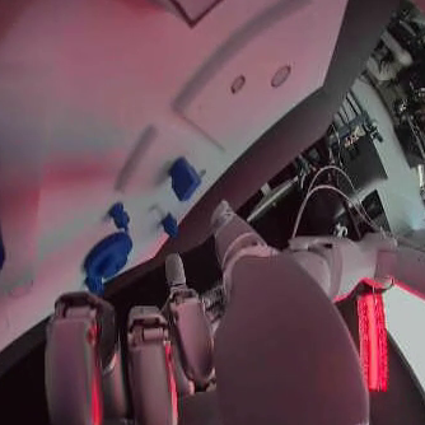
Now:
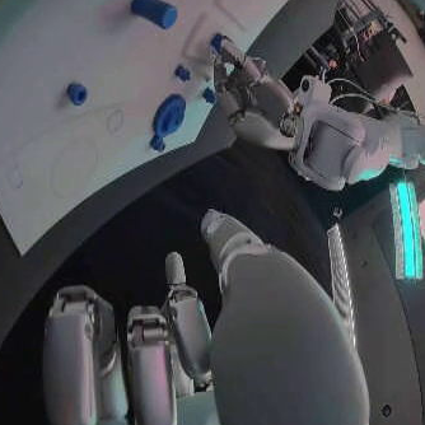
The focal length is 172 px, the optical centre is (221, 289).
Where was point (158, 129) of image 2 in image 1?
[91, 272]
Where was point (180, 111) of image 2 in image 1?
[120, 255]
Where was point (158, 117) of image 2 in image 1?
[90, 261]
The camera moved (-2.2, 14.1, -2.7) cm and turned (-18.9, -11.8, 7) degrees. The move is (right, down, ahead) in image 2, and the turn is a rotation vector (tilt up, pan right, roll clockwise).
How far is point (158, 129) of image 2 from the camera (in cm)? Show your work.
Same point in image 1: (91, 272)
Lens distortion: too large to triangulate
Estimated depth ≈ 20.9 cm
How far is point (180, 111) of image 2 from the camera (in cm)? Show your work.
Same point in image 1: (120, 255)
Lens distortion: too large to triangulate
Estimated depth ≈ 20.7 cm
